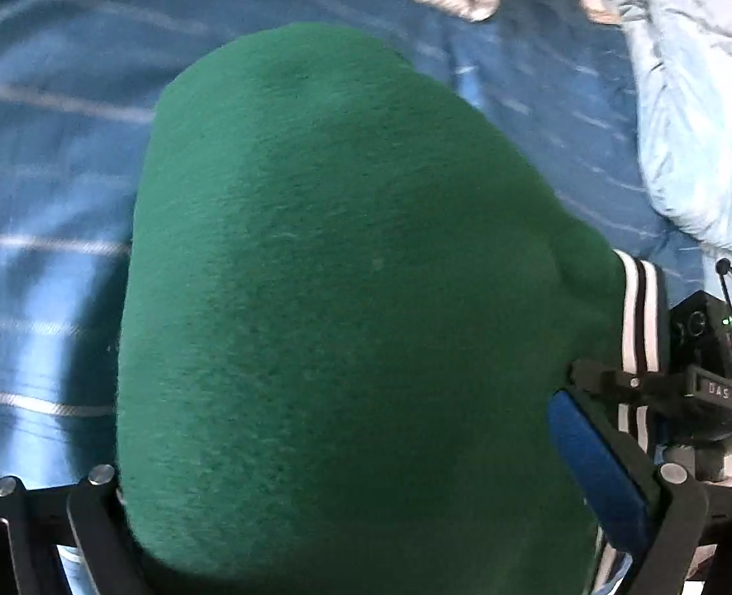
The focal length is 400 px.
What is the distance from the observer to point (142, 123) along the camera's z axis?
5.70 inches

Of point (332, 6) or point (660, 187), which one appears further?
point (660, 187)

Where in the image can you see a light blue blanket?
(707, 104)

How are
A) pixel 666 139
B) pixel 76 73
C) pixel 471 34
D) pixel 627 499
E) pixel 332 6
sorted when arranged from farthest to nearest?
pixel 666 139 → pixel 471 34 → pixel 332 6 → pixel 76 73 → pixel 627 499

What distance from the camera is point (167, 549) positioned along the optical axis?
0.07m

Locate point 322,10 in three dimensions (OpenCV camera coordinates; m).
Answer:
(-0.030, -0.182, 0.203)

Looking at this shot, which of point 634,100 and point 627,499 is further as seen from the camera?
point 634,100

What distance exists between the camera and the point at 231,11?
16.8 centimetres

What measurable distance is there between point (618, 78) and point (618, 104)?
57 millimetres

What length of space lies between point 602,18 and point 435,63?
0.52m

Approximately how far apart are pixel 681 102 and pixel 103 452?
786 mm

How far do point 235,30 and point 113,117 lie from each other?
3.30 inches

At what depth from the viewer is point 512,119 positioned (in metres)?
0.31

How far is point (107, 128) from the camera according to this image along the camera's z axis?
0.14m

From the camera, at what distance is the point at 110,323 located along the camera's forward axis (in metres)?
0.15

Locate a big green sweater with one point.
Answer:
(343, 285)

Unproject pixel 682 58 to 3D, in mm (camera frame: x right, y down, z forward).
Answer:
(557, -414, 429)

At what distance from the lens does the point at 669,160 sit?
0.44 m

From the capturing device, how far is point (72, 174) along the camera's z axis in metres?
0.13
